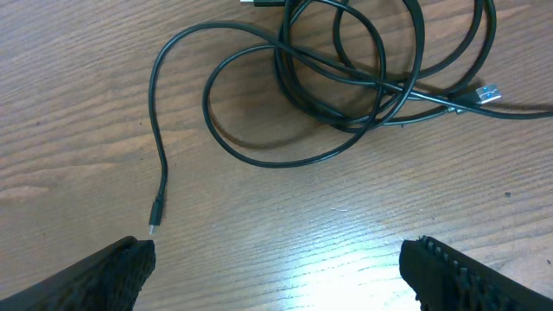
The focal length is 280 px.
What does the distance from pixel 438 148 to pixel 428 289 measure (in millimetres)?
169

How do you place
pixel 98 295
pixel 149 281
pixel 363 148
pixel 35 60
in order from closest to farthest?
pixel 98 295 → pixel 363 148 → pixel 149 281 → pixel 35 60

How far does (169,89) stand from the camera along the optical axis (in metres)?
0.259

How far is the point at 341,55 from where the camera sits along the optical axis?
9.31 inches

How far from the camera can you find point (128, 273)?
8.6cm

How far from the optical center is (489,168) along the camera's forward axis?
8.60 inches

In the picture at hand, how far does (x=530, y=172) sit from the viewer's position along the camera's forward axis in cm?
21.4

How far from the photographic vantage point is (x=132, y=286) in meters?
0.089

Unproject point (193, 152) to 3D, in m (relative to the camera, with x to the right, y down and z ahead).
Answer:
(-0.077, -0.003, 0.253)

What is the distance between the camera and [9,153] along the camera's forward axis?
0.917 feet

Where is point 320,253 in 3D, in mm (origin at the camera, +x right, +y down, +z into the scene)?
(34, 82, 233)

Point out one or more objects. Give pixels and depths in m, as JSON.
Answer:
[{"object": "small plug", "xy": [155, 218], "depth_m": 0.247}, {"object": "black coil", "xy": [346, 78], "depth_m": 0.231}]

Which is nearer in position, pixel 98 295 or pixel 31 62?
pixel 98 295

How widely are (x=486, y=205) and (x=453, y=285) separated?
186mm

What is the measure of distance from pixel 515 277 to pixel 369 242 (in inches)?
4.36

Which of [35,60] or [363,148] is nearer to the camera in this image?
[363,148]

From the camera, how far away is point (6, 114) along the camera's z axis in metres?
0.282

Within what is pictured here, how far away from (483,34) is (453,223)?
15.3 cm
